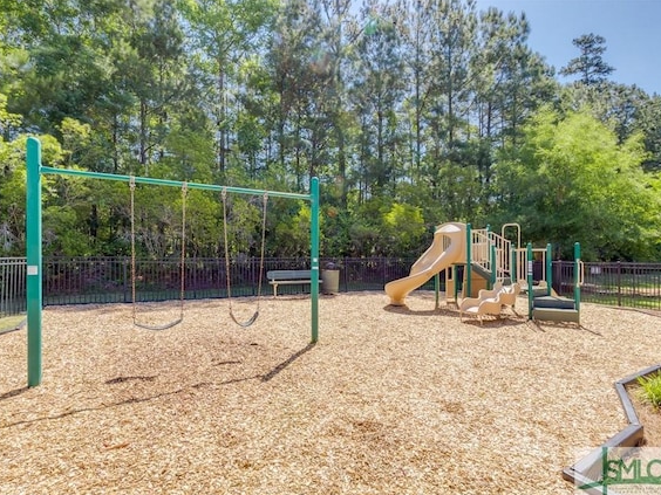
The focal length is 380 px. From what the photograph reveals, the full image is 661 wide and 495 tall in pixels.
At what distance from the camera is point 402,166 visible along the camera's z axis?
22.8 metres

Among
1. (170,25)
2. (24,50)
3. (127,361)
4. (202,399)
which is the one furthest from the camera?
(170,25)

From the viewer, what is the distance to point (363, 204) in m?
19.9

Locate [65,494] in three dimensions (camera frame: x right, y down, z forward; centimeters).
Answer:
(-158, 147, 220)

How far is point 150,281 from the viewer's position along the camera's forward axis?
1452 centimetres

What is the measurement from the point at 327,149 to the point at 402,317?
15269 millimetres

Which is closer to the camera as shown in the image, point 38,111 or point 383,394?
point 383,394

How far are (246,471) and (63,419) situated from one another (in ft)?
6.26

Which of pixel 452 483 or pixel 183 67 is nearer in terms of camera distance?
pixel 452 483

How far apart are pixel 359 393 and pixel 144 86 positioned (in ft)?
61.0

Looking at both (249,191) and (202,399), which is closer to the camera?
(202,399)

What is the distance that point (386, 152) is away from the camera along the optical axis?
2371 cm

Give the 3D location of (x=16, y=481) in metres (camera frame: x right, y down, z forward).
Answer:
(-1.97, 1.47, 2.32)

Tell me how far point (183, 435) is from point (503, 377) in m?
3.59

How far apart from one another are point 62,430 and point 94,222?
15438 mm

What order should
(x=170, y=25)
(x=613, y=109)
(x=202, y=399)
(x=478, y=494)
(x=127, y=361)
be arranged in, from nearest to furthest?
(x=478, y=494)
(x=202, y=399)
(x=127, y=361)
(x=170, y=25)
(x=613, y=109)

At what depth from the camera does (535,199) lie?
1756cm

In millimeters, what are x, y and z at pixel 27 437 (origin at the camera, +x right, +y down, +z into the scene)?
(-2384, 1492, 2906)

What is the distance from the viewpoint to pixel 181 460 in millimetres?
2603

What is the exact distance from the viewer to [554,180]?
16397 millimetres

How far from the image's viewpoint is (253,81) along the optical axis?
21.4m

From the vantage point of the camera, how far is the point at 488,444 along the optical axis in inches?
115

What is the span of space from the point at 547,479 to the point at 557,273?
13.8 m
